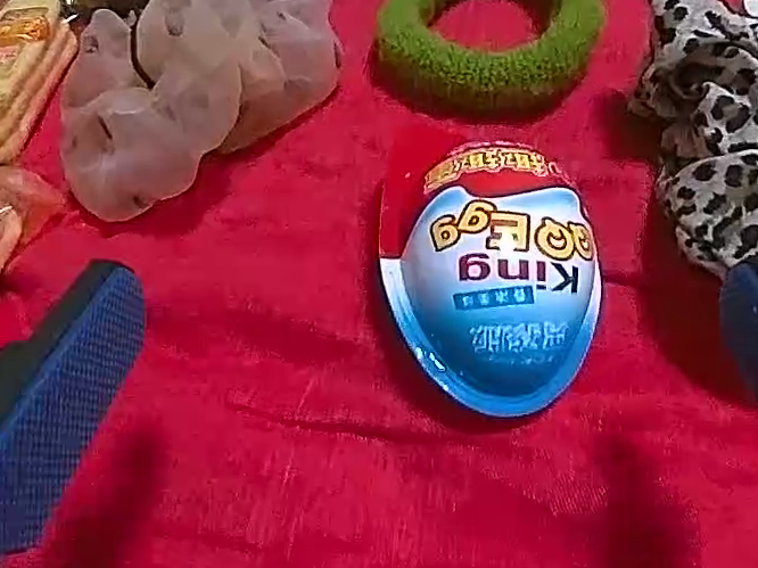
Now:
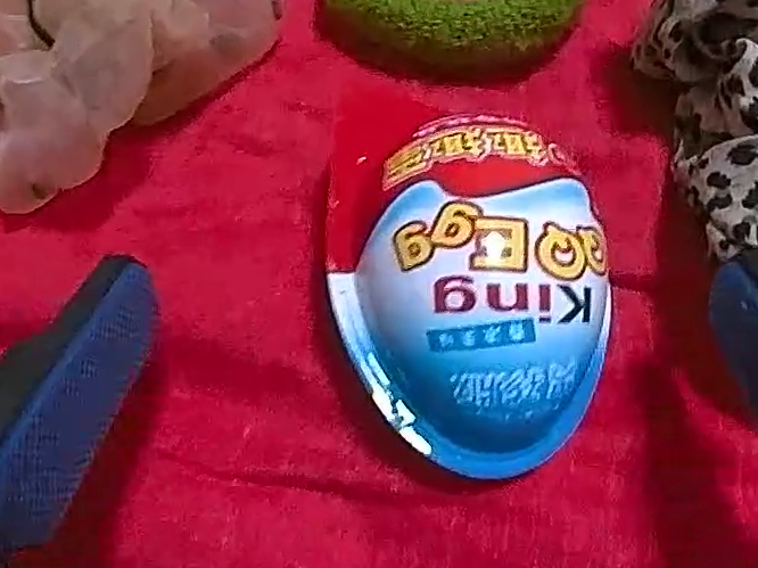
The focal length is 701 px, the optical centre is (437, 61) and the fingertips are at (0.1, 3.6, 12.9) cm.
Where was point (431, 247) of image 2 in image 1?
[457, 233]
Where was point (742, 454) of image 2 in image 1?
[708, 416]
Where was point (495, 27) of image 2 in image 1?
[515, 76]
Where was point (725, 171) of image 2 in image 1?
[691, 186]
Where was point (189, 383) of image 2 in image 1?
[261, 351]
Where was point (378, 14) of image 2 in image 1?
[421, 65]
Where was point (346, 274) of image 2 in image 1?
[394, 260]
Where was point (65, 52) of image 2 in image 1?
[166, 90]
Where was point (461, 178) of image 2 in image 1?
[481, 184]
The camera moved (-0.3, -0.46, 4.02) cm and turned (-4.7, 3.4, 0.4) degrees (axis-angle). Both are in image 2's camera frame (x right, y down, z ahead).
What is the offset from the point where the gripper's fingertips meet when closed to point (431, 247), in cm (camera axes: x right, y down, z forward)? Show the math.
Same point in image 1: (457, 233)
Lens distortion: small
Corrected for the turn = (457, 233) rotated by (4.7, -3.4, -0.4) degrees = (416, 173)
Disparity in y = 173 - 247 = -74 px
Pixels from centre = 173 - 61 = 112 px
Depth = (focal length * move down - pixels from centre * move ahead) / disparity = (701 * (-0.46) - 112 * 4.02) / (-74) = (-322.46 - 450.24) / (-74) = -772.7 / (-74) = 10.4 cm
Right of the camera = (x - centre x) * depth / focal length = (431 - 437) * 10.4 / 701 = -0.1 cm
Down from the camera = (y - centre y) * depth / focal length = (247 - 61) * 10.4 / 701 = 2.8 cm
Offset = (right, down, depth) - fingertips = (-0.1, 2.8, 10.4) - (0.1, 3.6, 12.9) = (-0.2, -0.8, -2.5) cm
Would the fingertips close on that exact spot? maybe
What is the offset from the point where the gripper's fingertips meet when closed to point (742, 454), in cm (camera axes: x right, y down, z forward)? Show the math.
Same point in image 1: (708, 416)
Lens distortion: too large to triangulate
Depth by eye: about 11.0 cm
Right of the camera: about 5.9 cm
Down from the camera: about 7.6 cm
Offset = (right, down, depth) - fingertips = (5.9, 7.6, 11.0) - (0.1, 3.6, 12.9) = (5.8, 4.0, -1.9) cm
Would the fingertips close on that exact spot? no
